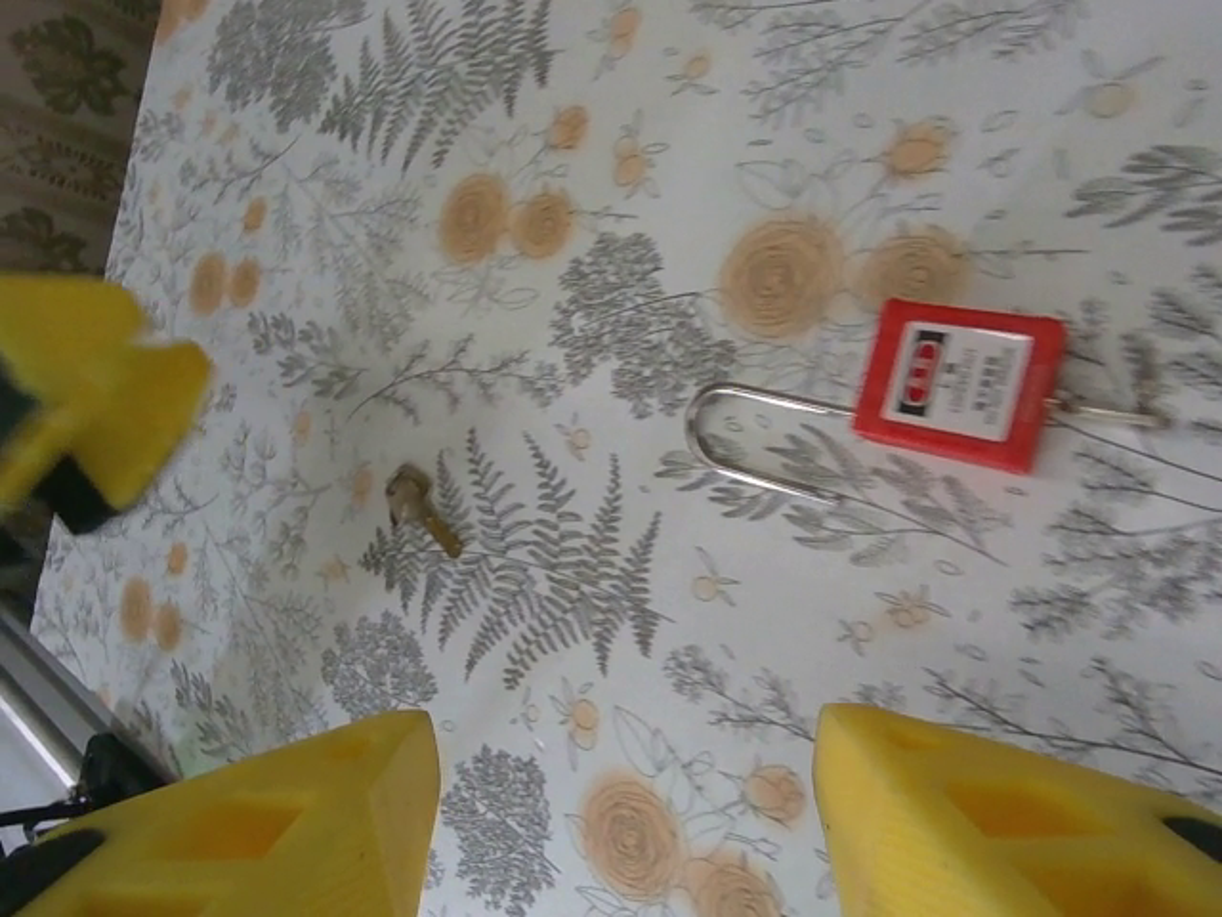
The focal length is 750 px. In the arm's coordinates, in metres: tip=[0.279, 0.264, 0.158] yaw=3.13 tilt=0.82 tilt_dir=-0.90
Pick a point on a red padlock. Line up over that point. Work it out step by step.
Red padlock: pixel (955, 392)
Where the gripper would land: (903, 647)
Gap right in the image ≈ 0.023 m
Gap up in the image ≈ 0.066 m
Image right, in the arm's axes = (cos(yaw), sin(yaw)) = (cos(3.13), sin(3.13)) = (-1.000, 0.012)
Image up, in the arm's axes = (-sin(yaw), cos(yaw)) = (-0.012, -1.000)
Move = gap right × image right + gap up × image up = 0.023 × (-1.000, 0.012) + 0.066 × (-0.012, -1.000) = (-0.024, -0.066) m
Goal = tip + move = (0.279, 0.264) + (-0.024, -0.066) = (0.255, 0.198) m
Length of the move = √((-0.024)² + (-0.066)²) = 0.070 m
Lined up to begin with (within 0.02 m)? 0.070 ≥ 0.02, so no
